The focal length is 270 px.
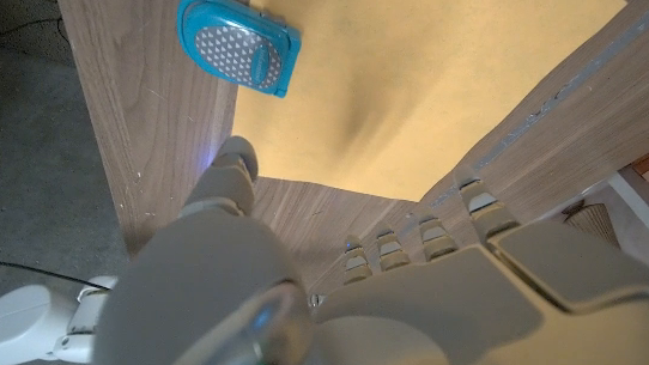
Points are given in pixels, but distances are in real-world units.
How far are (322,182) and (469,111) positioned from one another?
205 mm

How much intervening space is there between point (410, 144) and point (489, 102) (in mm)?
97

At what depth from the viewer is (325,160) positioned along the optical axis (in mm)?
353

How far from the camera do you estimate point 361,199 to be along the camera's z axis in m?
0.42

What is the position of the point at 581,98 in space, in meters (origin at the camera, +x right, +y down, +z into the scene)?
(0.312, -0.093, 0.309)

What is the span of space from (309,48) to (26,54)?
1.40 metres

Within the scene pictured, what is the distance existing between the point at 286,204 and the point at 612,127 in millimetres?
473

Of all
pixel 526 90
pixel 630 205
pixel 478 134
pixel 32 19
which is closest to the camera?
pixel 526 90

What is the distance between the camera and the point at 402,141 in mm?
338

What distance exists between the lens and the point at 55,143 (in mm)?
1033

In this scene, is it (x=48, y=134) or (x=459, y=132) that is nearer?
(x=459, y=132)

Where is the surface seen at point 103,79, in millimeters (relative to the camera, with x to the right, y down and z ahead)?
(-195, -83, 256)

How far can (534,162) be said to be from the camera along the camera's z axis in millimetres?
390

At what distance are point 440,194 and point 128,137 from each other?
0.43 metres

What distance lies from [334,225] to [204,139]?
25.5cm

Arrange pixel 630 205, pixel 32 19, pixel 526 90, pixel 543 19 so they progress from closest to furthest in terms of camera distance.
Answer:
pixel 543 19
pixel 526 90
pixel 630 205
pixel 32 19

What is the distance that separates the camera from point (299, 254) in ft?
1.82

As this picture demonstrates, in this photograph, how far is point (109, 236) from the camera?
3.172ft

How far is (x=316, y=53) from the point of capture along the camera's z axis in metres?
0.25

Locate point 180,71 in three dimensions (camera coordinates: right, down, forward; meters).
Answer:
(-0.128, -0.091, 0.254)

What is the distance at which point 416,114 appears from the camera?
30.6cm

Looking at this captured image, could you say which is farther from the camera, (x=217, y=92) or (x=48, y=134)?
(x=48, y=134)

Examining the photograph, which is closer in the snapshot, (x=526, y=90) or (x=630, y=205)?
(x=526, y=90)
